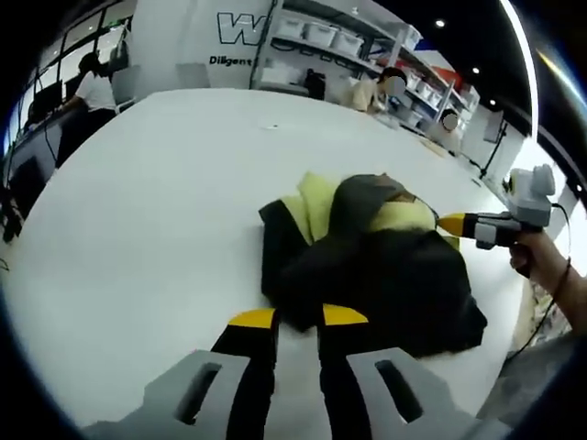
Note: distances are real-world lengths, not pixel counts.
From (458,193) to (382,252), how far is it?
55.3 cm

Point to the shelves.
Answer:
(364, 64)

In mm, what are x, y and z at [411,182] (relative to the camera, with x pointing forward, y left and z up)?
(358, -240, 79)

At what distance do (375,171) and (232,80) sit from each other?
93.29 inches

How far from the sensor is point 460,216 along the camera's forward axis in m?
0.190

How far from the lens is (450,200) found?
383 mm

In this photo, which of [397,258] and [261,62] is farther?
[261,62]

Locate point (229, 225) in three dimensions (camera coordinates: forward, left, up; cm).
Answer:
(16.6, 6.1, -0.4)

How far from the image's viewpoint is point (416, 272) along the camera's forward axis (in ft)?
0.398

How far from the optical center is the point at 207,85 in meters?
1.423

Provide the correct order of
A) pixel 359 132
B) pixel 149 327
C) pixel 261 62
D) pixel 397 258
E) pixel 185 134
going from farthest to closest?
pixel 261 62, pixel 359 132, pixel 185 134, pixel 397 258, pixel 149 327

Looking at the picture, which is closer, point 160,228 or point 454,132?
point 160,228

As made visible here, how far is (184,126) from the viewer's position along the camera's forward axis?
0.996 ft

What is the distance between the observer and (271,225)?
0.147 metres

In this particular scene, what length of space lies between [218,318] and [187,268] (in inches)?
1.81

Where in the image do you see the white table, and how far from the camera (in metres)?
(138, 202), 0.154 metres

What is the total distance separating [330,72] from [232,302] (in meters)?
2.948

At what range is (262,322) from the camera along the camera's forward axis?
0.088 metres

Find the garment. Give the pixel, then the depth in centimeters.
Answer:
(385,276), 12.6 centimeters

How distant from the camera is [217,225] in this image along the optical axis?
0.532 feet
